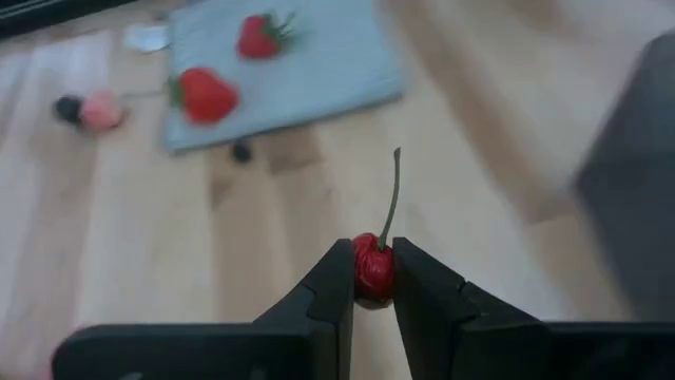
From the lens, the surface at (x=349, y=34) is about 27.4 cm away.
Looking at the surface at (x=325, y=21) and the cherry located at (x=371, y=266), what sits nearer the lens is the cherry located at (x=371, y=266).
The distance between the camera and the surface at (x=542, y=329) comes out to 3.7 cm.
